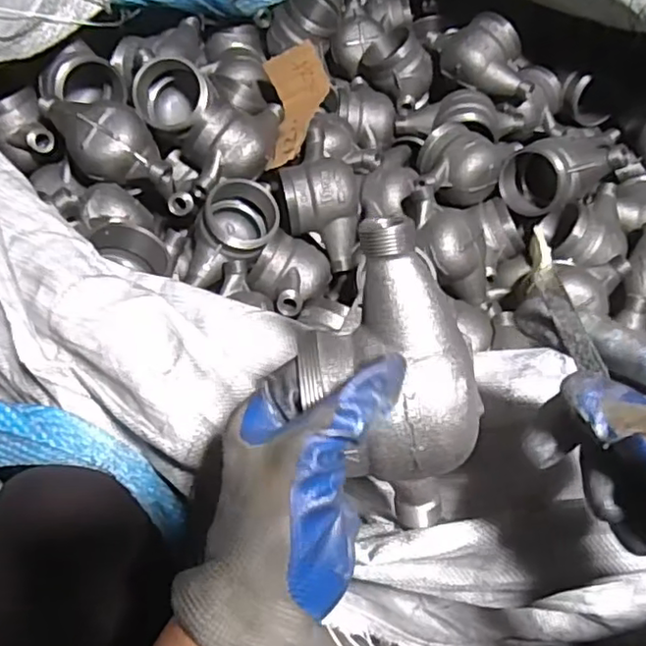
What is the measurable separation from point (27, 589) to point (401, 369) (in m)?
0.254

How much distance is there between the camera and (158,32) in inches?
29.78

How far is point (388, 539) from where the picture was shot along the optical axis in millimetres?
383

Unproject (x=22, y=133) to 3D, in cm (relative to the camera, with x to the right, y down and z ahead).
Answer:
(-32.2, -20.3, 67.8)

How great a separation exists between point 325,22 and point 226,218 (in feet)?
1.053

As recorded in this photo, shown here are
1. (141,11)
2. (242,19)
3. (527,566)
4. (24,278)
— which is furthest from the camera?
(242,19)

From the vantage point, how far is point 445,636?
1.855 ft

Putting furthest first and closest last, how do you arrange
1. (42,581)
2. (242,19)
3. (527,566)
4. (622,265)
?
(242,19) > (622,265) > (527,566) > (42,581)

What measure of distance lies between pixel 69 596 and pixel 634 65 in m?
0.851

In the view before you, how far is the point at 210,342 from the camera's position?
442mm

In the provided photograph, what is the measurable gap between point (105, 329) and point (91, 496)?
0.359ft

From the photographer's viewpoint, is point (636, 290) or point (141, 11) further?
point (141, 11)

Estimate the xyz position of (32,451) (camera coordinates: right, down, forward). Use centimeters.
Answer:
(-19.8, 8.7, 43.3)

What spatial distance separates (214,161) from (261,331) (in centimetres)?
29.1

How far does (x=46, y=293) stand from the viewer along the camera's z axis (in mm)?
459

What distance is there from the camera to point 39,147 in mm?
670

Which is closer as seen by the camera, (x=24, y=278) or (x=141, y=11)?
(x=24, y=278)

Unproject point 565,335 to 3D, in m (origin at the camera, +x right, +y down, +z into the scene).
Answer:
(0.101, 0.005, 0.262)

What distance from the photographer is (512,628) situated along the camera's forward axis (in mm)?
539

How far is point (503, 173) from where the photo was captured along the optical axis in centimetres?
73.6

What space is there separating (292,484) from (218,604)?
2.19 inches

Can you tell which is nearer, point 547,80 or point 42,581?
point 42,581

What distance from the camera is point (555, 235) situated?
2.426 feet
